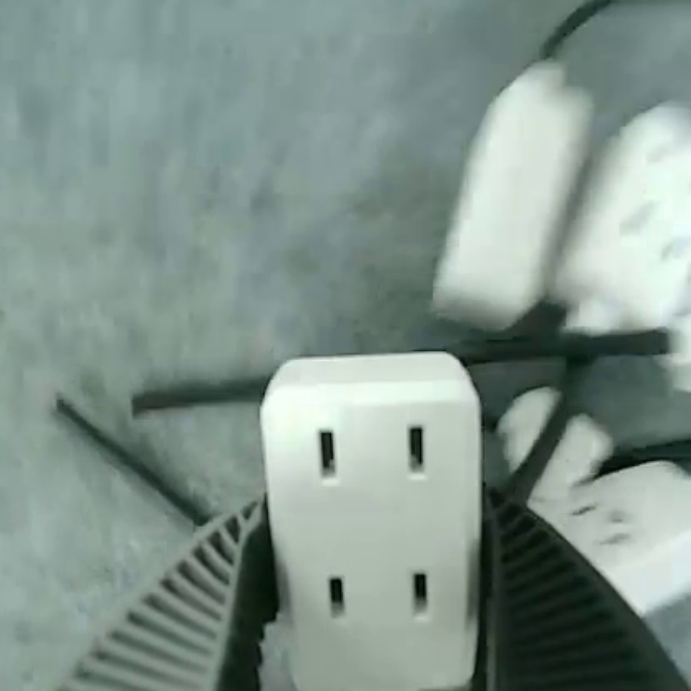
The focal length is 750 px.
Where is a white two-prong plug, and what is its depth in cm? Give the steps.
Location: (370, 438)
Edge pixels: (274, 539), (478, 530)
Size in the image = sqrt((478 - 274)^2 + (539 - 530)^2) = 204 px
True size ≈ 2.9 cm
Depth = focal length * true size / size in the image = 750 * 2.9 / 204 = 10.7 cm
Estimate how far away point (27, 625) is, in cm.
17.6
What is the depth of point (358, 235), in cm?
18.6
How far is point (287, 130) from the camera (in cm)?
18.1
